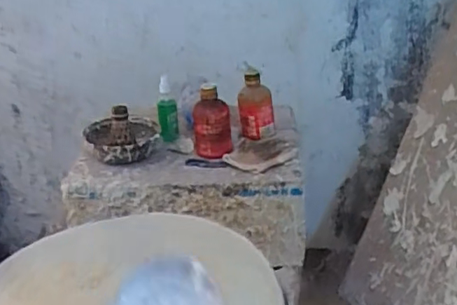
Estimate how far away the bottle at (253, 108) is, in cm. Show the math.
Endpoints: (251, 69), (259, 139)
True size ~ 14.1 cm
Apparent size = sqrt((259 - 251)**2 + (139 - 69)**2) = 70 px
Focal length ~ 560 px
Depth = focal length * true size / apparent size = 560 * 14.1 / 70 = 112.8 cm
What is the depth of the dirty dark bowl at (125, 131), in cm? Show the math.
Endpoints: (82, 134), (159, 134)
True size ~ 14.6 cm
Apparent size = 159 - 82 = 77 px
Depth = focal length * true size / apparent size = 560 * 14.6 / 77 = 106.2 cm
